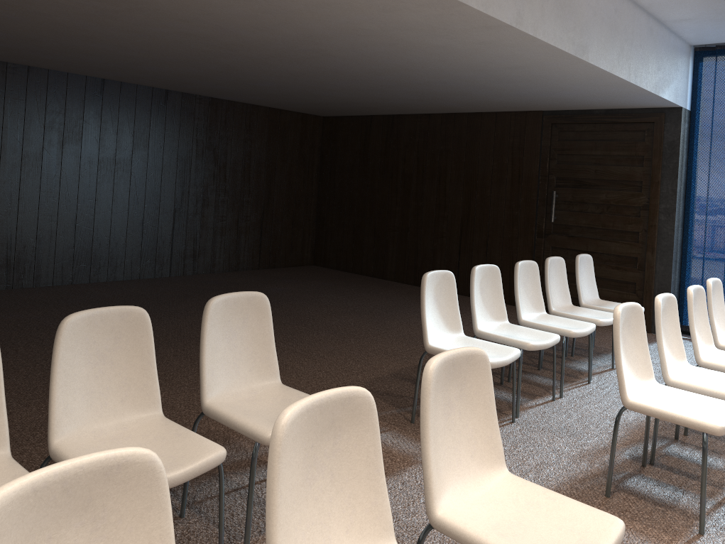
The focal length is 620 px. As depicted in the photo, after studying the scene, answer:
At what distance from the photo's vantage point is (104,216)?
757cm

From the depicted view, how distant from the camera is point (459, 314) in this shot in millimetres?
4193

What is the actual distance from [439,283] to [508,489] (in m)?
2.01

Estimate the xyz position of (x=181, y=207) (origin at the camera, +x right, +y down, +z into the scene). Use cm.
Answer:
(-243, -87, 833)

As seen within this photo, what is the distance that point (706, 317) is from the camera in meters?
4.29

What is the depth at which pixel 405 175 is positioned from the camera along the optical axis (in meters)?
8.96

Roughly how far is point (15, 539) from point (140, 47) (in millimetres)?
4849

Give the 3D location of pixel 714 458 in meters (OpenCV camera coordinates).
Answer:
(2.00, 1.04, 3.75)

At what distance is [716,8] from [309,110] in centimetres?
565

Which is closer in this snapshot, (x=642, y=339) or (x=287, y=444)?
(x=287, y=444)

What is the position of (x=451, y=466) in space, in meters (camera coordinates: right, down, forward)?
(0.29, 0.62, 2.13)

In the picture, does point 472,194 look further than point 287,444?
Yes

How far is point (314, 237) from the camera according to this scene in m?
10.3

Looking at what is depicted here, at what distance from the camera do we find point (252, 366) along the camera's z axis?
116 inches

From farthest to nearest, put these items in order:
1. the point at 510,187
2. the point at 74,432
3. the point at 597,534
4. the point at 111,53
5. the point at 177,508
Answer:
the point at 510,187 > the point at 111,53 > the point at 177,508 > the point at 74,432 > the point at 597,534

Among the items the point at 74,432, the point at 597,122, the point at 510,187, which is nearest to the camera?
the point at 74,432

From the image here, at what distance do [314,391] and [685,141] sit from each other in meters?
5.00

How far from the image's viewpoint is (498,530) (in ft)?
6.30

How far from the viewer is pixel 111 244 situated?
769cm

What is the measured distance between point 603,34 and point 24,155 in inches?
237

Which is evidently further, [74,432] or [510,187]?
[510,187]

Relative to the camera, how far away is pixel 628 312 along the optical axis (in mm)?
3320

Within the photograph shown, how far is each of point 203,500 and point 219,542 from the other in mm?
536
